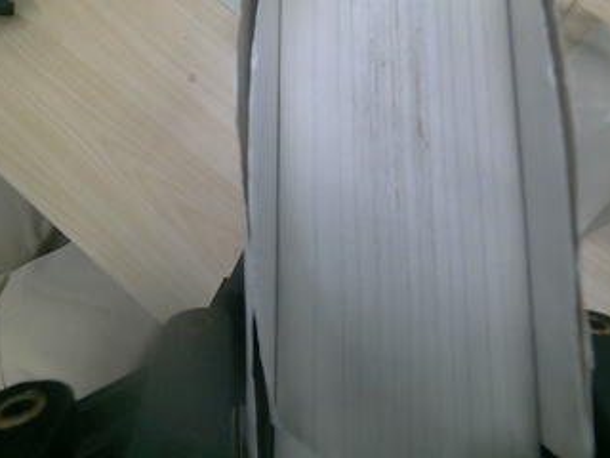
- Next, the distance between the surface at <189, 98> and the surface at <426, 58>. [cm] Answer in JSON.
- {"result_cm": 27.8}
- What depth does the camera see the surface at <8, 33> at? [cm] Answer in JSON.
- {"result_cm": 34.6}
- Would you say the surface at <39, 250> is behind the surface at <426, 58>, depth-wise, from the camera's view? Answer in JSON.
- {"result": true}
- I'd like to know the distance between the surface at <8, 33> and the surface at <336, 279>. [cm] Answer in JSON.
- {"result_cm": 40.5}
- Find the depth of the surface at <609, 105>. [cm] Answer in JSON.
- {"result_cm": 26.7}
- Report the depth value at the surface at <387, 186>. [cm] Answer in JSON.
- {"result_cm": 6.6}
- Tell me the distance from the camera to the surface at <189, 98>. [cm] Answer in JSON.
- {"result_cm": 31.5}
